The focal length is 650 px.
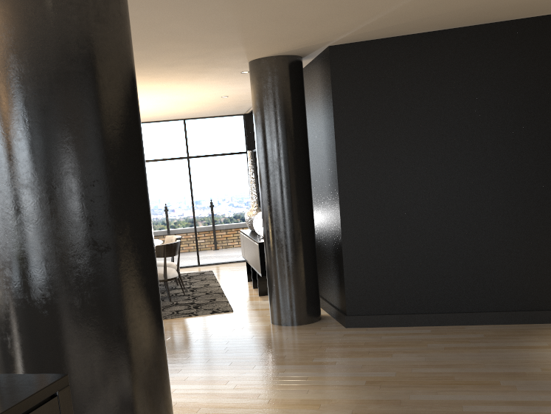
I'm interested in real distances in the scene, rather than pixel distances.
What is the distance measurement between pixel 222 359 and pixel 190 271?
235 inches

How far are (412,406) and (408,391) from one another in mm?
304

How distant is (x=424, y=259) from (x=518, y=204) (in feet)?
3.18

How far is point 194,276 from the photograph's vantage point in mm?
10875

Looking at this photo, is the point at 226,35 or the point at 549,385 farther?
the point at 226,35

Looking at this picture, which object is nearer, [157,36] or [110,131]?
[110,131]

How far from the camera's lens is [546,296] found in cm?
606

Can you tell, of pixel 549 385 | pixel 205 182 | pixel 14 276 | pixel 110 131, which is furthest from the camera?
pixel 205 182

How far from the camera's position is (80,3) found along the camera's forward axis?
9.90 ft

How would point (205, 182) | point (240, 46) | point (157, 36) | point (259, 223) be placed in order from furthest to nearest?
point (205, 182)
point (259, 223)
point (240, 46)
point (157, 36)

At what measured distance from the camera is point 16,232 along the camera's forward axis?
2.90 metres

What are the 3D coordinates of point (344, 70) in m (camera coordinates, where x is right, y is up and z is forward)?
(0.64, 1.28, 6.35)

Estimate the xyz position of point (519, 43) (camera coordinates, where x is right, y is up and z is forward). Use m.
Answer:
(2.14, 1.41, 6.00)

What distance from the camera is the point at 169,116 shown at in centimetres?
1140

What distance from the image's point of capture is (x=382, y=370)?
16.4 feet

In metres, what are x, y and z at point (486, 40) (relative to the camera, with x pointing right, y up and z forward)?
(1.87, 1.46, 6.06)

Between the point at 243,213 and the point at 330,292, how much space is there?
540cm

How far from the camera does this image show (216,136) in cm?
1221

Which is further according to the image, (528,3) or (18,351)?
(528,3)

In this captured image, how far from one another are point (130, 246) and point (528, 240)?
4.20 metres

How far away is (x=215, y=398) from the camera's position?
15.3ft

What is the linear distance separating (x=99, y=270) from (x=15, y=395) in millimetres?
1417

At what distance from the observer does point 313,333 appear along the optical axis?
6.36 meters
